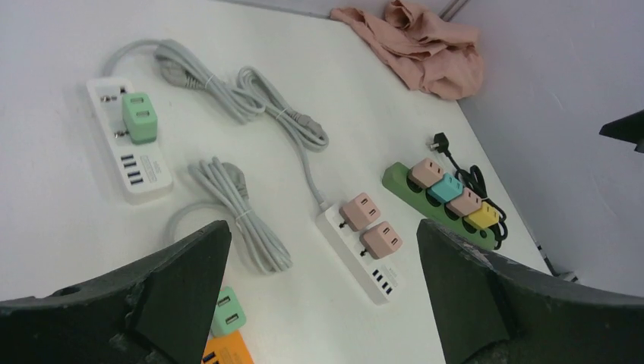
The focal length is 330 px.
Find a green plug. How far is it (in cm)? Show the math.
Pixel: (140, 115)
Edges: (137, 92), (143, 143)
Size in pixels = √((143 - 137)² + (143 - 92)²) = 51 px
Real size ≈ 5.7 cm
Depth = focal length × real size / size in pixels = 330 × 5.7 / 51 = 36.9 cm
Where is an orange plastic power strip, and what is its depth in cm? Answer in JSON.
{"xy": [226, 348], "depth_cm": 33.4}
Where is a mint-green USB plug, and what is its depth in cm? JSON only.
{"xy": [228, 320], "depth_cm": 30.4}
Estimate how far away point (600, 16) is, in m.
0.66
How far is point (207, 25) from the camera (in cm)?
54.5
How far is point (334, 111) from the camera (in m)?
0.60
